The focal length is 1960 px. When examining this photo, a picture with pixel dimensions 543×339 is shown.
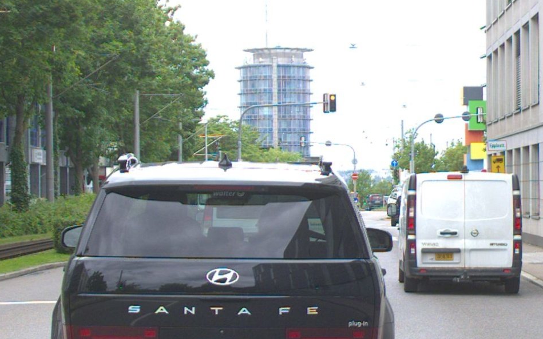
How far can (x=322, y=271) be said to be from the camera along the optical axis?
9.64 m

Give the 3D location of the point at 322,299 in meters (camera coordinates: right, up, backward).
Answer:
(0.25, -0.64, -9.66)

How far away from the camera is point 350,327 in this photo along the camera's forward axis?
970cm

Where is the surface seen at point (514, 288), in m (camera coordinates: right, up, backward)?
(4.06, -1.98, -32.62)

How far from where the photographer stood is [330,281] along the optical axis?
9.66 m

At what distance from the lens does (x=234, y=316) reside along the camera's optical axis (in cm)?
955

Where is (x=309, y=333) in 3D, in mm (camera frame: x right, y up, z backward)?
(184, -801, -9624)

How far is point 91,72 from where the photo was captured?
77.5 metres

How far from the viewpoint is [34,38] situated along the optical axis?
64353mm

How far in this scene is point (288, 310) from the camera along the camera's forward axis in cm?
959

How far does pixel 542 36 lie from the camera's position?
57.6 meters

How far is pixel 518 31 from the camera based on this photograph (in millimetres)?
64857
